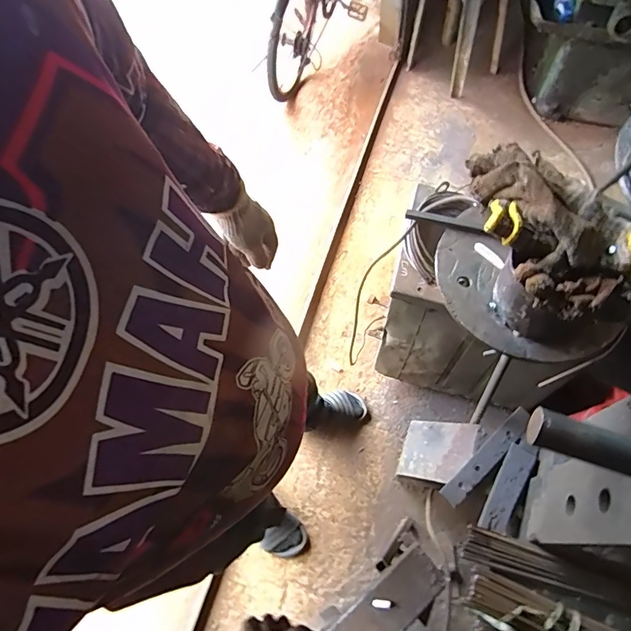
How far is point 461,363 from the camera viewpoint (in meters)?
1.095

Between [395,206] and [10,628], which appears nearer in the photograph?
[10,628]

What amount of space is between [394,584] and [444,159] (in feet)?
5.099

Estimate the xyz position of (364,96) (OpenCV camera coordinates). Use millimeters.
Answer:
(246, -1034, 2075)

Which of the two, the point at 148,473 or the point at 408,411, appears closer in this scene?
the point at 148,473

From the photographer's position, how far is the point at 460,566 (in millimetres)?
1089

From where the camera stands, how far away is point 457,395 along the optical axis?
4.164 feet

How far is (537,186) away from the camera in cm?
41.8

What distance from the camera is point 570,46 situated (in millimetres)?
1768

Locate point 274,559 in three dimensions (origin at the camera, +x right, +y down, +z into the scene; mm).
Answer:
(-99, 638, 1142)

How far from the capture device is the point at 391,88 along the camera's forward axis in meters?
2.013

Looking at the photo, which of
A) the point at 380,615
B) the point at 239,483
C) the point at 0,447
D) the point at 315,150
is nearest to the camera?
the point at 0,447

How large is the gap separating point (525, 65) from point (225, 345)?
233.2cm

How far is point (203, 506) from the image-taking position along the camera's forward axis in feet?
0.987

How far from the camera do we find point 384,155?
1802mm

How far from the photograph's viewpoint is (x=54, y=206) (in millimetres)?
195

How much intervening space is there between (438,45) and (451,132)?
561mm

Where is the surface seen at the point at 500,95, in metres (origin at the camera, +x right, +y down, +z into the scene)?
(0.885, -1.039, 1.995)

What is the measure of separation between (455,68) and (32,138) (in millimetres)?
2154

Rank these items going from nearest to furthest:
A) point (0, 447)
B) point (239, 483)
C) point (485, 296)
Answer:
point (0, 447), point (239, 483), point (485, 296)

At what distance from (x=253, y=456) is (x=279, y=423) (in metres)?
0.032

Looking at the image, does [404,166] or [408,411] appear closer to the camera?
[408,411]

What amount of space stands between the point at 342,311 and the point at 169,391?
1.238 metres
